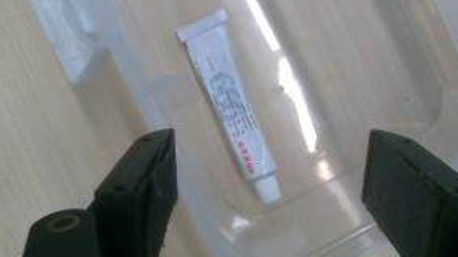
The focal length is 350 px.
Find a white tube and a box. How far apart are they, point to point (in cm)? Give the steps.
White tube: pixel (203, 36), depth ~ 23.5 cm
Box: pixel (405, 34), depth ~ 25.1 cm
Gap in the image plane ~ 14.2 cm
Depth gap = 25.1 - 23.5 = 1.6 cm
Total distance = sqrt(gap in the image plane**2 + depth gap**2) = sqrt(14.2**2 + 1.6**2) = 14.3 cm
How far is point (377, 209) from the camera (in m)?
0.10
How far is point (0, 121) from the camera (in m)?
0.23
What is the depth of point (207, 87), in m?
0.23
